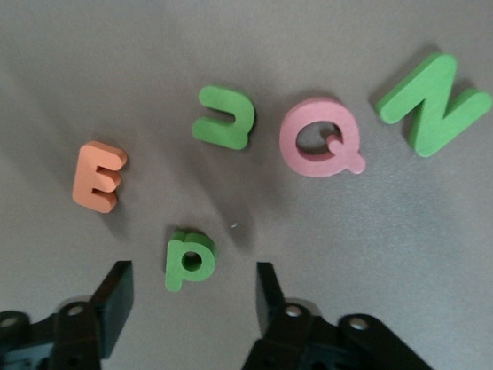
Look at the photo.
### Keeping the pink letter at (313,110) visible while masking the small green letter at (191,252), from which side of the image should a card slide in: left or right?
left

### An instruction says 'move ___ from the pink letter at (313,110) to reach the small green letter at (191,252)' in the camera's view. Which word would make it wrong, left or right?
right

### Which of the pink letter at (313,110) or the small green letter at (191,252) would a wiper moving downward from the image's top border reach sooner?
the pink letter

